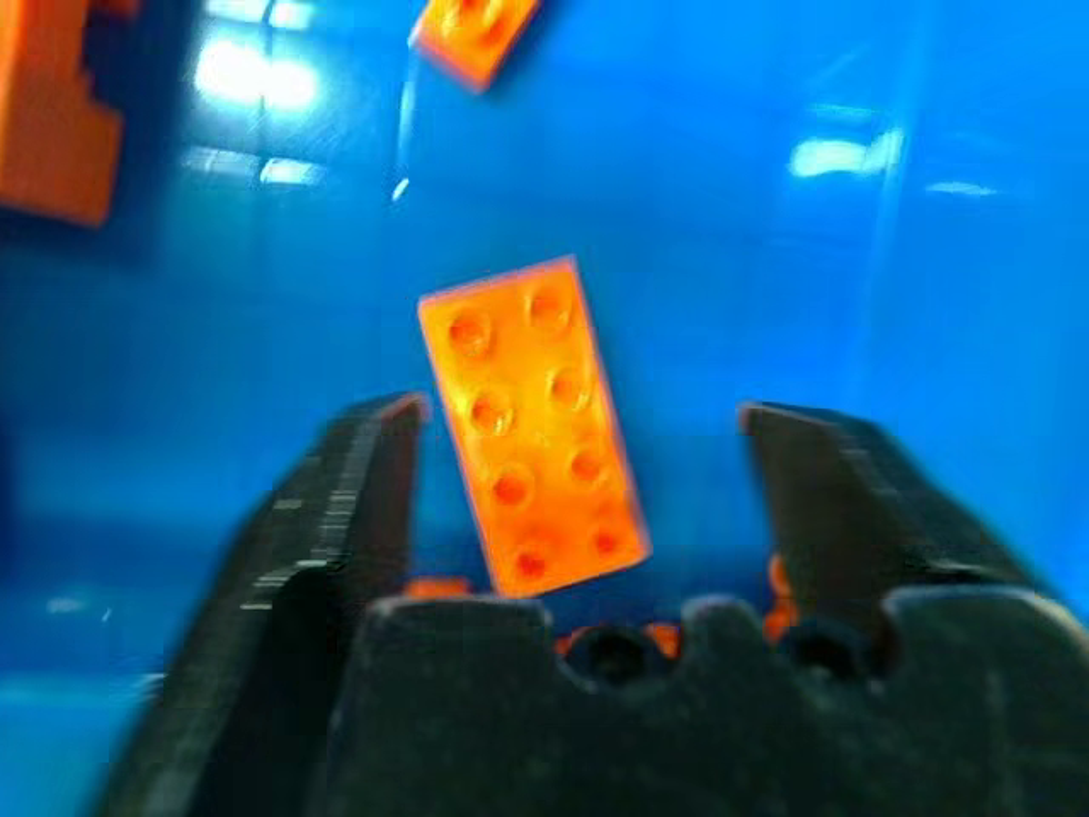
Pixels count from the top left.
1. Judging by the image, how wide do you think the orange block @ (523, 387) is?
3.1cm
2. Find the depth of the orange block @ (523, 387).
12.8cm
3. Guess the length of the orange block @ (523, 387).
6.0cm
